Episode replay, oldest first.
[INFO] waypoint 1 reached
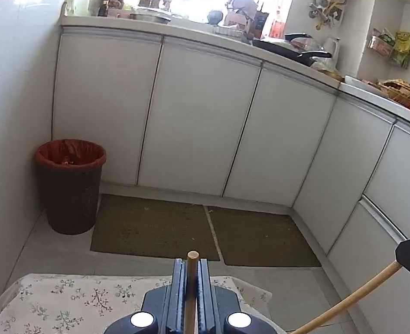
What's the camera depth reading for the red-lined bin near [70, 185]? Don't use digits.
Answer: eighty-one centimetres
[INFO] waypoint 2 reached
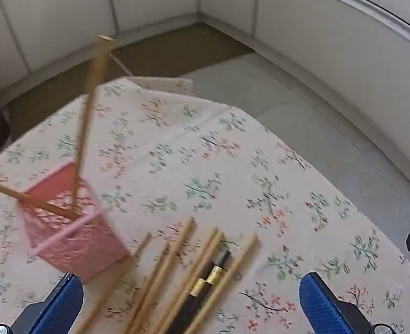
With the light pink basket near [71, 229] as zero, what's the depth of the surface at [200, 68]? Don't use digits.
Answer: seventy-eight centimetres
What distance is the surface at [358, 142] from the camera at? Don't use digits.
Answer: seventy-five centimetres
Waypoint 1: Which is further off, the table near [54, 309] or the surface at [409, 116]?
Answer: the surface at [409, 116]
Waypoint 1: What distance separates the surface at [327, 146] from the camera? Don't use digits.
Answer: one hundred seventeen centimetres
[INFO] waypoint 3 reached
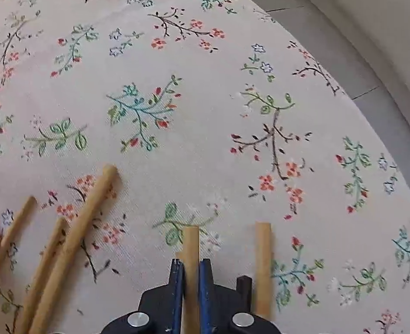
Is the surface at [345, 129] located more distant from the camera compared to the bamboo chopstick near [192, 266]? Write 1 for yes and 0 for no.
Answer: 1
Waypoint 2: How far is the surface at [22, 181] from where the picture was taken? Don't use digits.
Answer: thirty-three centimetres
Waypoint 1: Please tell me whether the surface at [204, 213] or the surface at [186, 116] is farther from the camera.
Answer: the surface at [204, 213]
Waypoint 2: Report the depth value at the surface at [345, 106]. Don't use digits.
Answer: seventy-seven centimetres
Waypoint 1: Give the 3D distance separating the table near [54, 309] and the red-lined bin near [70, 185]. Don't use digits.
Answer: fifty-one centimetres
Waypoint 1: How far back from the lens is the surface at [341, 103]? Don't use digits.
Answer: one hundred ten centimetres
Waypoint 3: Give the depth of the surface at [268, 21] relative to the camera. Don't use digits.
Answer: twenty centimetres
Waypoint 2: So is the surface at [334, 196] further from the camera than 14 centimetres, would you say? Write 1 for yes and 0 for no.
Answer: 1
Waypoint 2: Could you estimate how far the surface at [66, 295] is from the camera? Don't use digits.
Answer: eight centimetres
